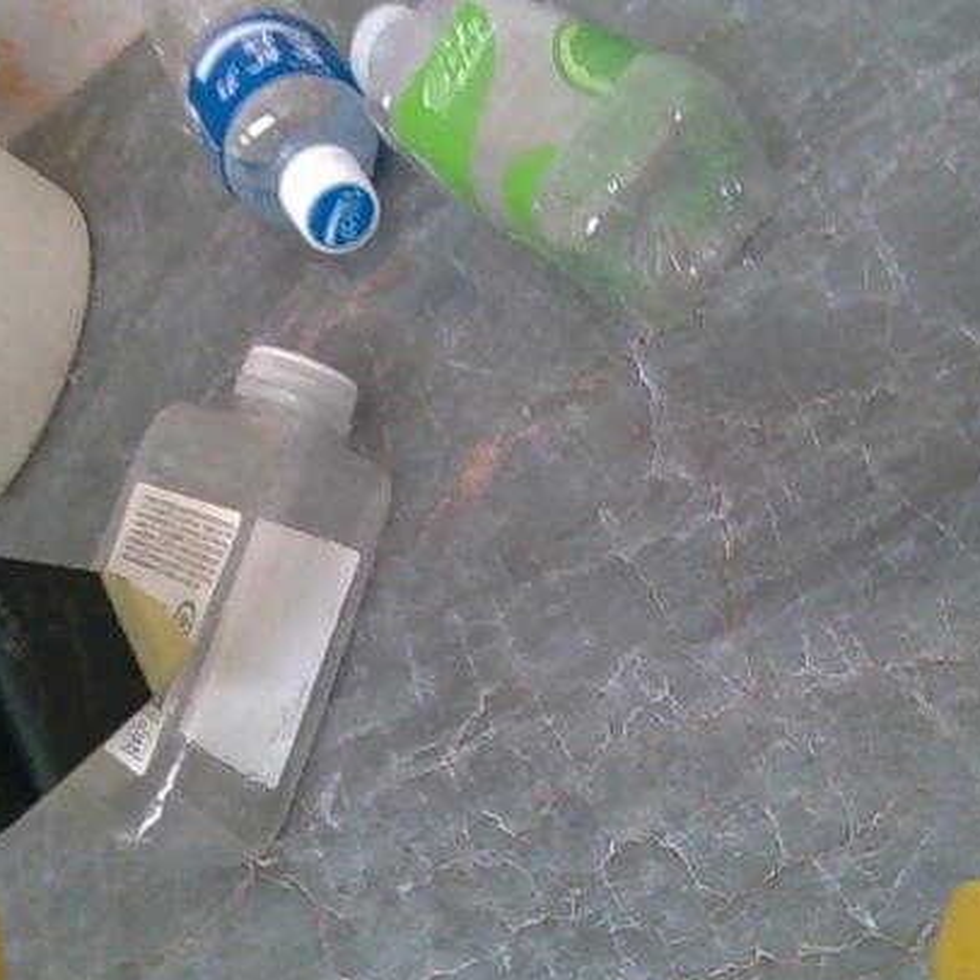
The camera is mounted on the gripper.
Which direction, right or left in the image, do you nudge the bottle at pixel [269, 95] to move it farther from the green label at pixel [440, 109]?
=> Left
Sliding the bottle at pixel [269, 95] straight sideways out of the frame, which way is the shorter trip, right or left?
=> Left
